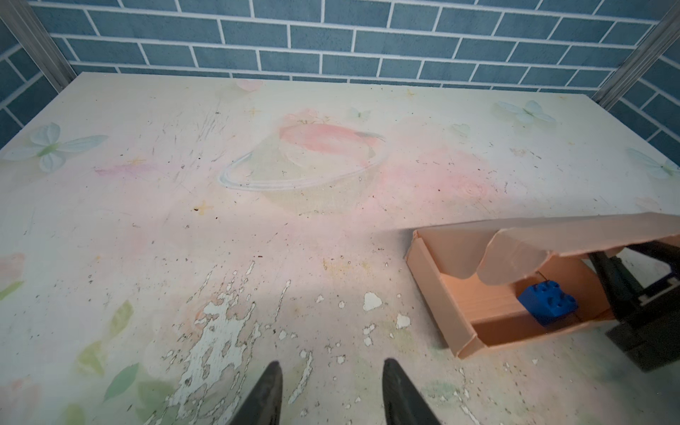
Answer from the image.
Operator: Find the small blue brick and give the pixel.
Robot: (548, 304)
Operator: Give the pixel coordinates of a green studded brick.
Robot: not in this picture
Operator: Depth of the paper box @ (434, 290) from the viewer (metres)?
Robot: 0.232
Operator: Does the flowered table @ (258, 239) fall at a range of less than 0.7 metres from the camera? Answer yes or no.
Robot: yes
